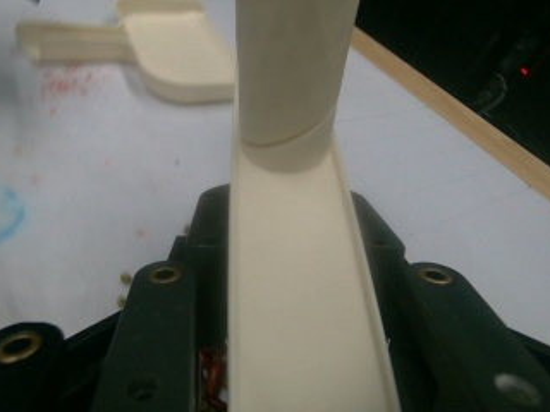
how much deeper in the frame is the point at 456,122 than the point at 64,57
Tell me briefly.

Around 5.0 inches, I think.

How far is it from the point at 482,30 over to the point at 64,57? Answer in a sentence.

The distance is about 59.4 inches.

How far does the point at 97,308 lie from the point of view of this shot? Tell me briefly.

Somewhere near 6.5 inches.

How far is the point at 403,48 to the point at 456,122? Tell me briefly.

Around 43.3 inches.

